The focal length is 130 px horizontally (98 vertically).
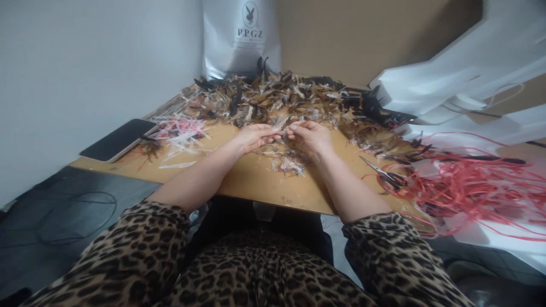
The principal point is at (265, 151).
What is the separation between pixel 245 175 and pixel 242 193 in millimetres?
54

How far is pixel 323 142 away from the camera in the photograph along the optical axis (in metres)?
0.272

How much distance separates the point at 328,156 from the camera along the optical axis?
10.44 inches

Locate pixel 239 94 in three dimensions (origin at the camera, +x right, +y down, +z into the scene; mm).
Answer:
(-72, -214, 378)

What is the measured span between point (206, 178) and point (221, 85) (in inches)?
15.53

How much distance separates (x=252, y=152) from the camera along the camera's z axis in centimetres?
36.5

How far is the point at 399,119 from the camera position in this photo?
1.740 feet

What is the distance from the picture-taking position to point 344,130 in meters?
0.440

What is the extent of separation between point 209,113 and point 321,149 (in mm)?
359

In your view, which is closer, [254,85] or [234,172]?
[234,172]

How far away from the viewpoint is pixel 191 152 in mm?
339

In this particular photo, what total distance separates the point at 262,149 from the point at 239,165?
0.289 feet

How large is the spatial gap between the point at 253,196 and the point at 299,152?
19.4 cm

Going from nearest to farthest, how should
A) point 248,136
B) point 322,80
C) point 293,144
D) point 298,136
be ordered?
point 248,136 → point 298,136 → point 293,144 → point 322,80

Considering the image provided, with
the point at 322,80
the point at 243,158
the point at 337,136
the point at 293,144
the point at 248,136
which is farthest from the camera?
the point at 322,80

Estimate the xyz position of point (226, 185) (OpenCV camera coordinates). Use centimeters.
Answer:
(-8.5, 9.9, 29.9)

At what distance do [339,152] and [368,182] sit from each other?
12.5cm

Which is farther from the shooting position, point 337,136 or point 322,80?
point 322,80

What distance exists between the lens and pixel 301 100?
0.375m

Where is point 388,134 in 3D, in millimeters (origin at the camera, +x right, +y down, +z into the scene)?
(346, -64, 376)

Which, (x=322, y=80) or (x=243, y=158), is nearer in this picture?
(x=243, y=158)

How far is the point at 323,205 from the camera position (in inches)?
11.66

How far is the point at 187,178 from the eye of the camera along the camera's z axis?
250mm
